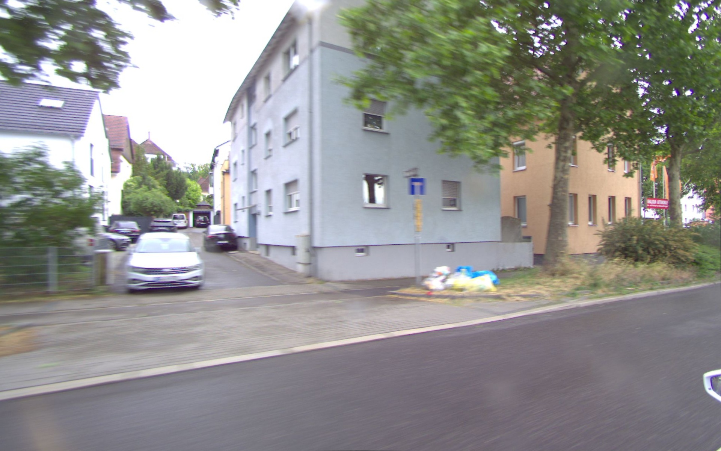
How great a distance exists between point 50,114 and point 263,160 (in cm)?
1593

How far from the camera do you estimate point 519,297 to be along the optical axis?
7861mm

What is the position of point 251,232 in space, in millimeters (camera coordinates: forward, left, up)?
(20719, 6293, -237)

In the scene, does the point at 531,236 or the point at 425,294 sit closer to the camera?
the point at 425,294

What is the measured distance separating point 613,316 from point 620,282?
3.76 meters

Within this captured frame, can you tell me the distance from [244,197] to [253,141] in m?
3.06

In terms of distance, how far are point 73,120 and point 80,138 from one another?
4.75 ft

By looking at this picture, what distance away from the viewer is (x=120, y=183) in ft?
121

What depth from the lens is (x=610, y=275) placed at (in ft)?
30.5

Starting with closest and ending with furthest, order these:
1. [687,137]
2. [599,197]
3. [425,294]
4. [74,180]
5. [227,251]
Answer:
1. [425,294]
2. [74,180]
3. [687,137]
4. [227,251]
5. [599,197]

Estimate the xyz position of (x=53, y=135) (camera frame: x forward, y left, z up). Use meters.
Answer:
(22.02, 18.42, 5.33)

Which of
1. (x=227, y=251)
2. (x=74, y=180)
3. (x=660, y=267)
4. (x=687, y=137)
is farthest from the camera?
(x=227, y=251)

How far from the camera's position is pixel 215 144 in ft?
124

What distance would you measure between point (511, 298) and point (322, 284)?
549cm

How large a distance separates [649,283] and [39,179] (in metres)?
15.9

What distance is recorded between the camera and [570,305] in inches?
293

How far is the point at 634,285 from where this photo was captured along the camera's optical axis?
947 cm

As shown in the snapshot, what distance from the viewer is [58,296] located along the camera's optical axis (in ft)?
27.9

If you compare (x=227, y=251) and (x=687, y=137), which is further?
(x=227, y=251)

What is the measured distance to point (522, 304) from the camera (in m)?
7.19

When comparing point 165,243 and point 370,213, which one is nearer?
point 165,243

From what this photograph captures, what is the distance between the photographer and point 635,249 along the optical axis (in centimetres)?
1130

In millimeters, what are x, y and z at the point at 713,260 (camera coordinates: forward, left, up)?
(12603, -11927, -1052)
